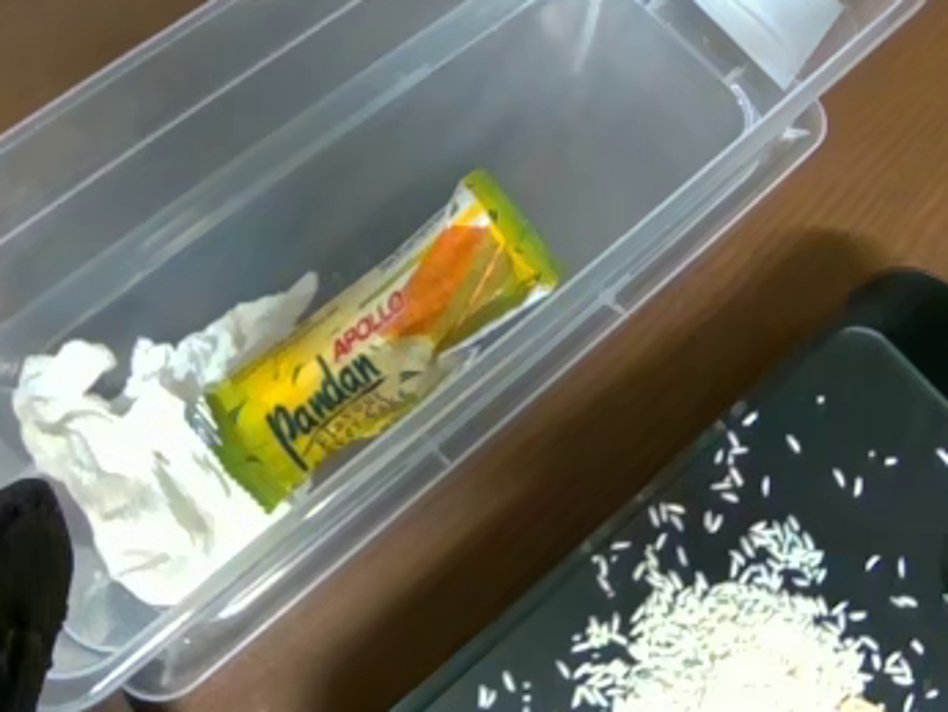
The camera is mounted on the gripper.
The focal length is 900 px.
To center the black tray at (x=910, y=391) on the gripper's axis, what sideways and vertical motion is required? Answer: 15 centimeters right, 12 centimeters down
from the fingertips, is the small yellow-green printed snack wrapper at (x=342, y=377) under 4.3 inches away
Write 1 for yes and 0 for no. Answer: 0
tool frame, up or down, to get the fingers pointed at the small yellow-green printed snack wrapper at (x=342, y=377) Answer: down
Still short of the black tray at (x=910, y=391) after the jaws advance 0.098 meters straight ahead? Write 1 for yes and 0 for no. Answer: 1
